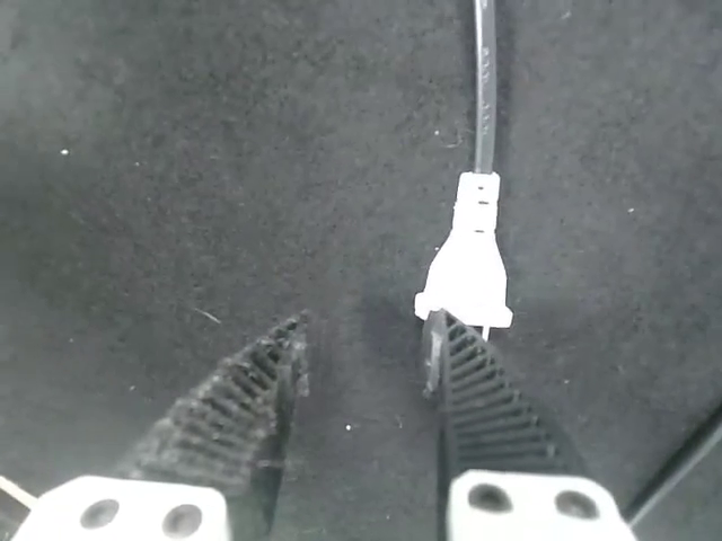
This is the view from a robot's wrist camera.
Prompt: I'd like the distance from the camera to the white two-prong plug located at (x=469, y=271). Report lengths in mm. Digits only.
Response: 136

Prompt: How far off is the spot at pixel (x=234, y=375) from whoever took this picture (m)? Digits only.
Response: 0.10

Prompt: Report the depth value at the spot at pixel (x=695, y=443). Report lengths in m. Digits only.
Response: 0.15

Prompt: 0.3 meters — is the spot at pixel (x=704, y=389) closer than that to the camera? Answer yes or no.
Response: yes

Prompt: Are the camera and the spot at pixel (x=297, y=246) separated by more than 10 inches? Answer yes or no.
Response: no

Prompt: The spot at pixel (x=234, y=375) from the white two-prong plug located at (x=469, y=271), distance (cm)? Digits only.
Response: 7

